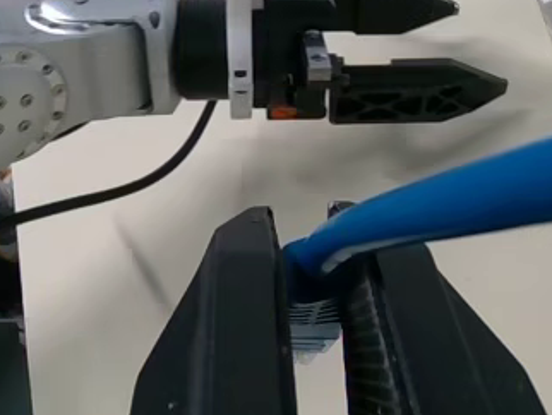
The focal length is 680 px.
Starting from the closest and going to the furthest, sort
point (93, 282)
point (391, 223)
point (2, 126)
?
point (391, 223) < point (2, 126) < point (93, 282)

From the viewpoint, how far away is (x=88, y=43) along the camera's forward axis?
25.9 cm

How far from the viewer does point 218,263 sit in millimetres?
76

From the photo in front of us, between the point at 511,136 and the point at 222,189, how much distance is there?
0.15 metres

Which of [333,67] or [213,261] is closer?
[213,261]

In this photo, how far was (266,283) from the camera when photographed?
7.4cm

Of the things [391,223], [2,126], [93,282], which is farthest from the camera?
[93,282]

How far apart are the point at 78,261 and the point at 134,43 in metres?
0.16

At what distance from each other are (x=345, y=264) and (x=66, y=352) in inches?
11.08

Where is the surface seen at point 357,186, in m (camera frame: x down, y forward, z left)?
(-0.009, 0.302, -0.036)

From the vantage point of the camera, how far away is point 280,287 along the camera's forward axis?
7.5 cm

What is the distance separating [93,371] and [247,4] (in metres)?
0.18

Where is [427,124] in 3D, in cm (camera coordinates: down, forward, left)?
(-3.7, 30.7, -6.8)

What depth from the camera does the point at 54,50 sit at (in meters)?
0.25

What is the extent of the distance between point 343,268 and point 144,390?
27mm

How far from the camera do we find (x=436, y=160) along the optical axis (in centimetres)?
28.7

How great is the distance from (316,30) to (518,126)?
90mm

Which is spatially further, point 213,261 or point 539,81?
point 539,81

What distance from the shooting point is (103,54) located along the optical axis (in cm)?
26.6

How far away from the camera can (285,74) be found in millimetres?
284

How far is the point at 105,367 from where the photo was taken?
304mm

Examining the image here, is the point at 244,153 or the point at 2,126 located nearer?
the point at 2,126

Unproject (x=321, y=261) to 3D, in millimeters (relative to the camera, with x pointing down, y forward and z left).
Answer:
(6, 80, -5)
